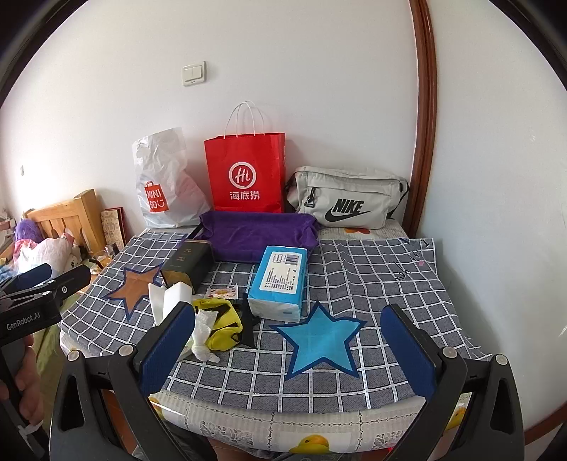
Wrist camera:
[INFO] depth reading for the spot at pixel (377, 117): 24.3 inches
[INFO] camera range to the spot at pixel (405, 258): 20.8 inches
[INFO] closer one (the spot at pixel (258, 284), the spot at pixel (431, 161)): The spot at pixel (258, 284)
